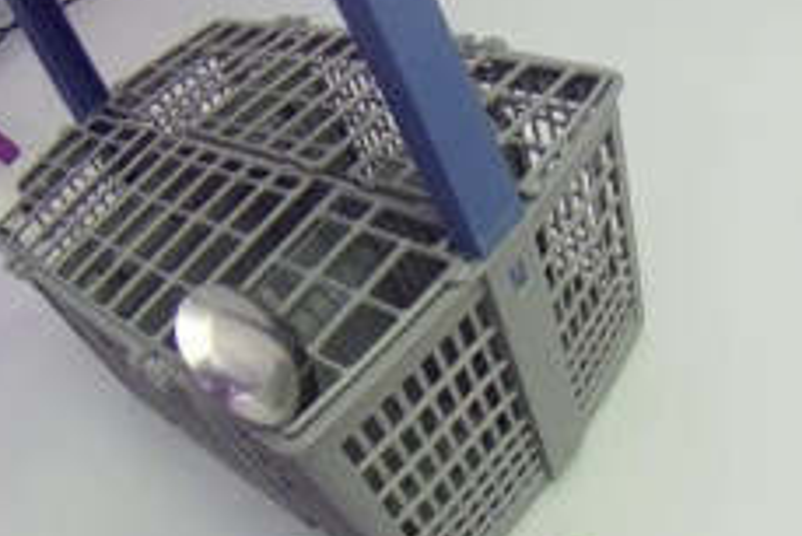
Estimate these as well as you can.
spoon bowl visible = 1
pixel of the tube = Not visible
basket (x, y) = (330,268)
